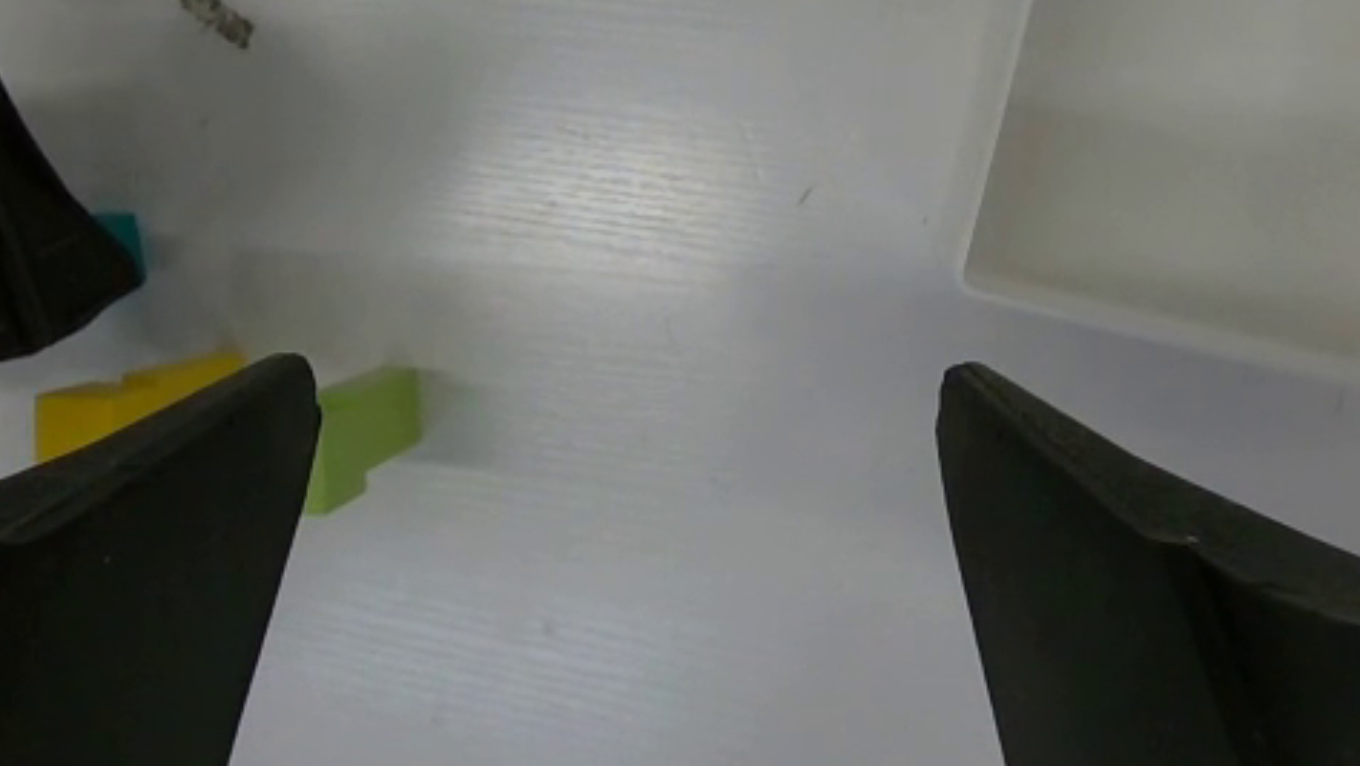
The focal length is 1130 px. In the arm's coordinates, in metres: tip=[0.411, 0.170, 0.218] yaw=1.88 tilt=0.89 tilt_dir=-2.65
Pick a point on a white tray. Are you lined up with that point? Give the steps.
White tray: at (1275, 147)
Where the gripper would land if lowered straight down: (789, 303)
Error right in the image ~ 0.136 m
Error up in the image ~ 0.046 m
Image right, in the arm's axes = (cos(yaw), sin(yaw)) = (cos(1.88), sin(1.88)) = (-0.304, 0.953)
Image up, in the arm's axes = (-sin(yaw), cos(yaw)) = (-0.953, -0.304)
Move = error right * image right + error up * image up = 0.136 * (-0.304, 0.953) + 0.046 * (-0.953, -0.304) = (-0.085, 0.116) m
Goal = tip + move = (0.411, 0.170) + (-0.085, 0.116) = (0.326, 0.286) m
Distance to move = sqrt((-0.085)**2 + 0.116**2) = 0.144 m
Lined up (within 0.02 m)? 0.144 >= 0.02, so no
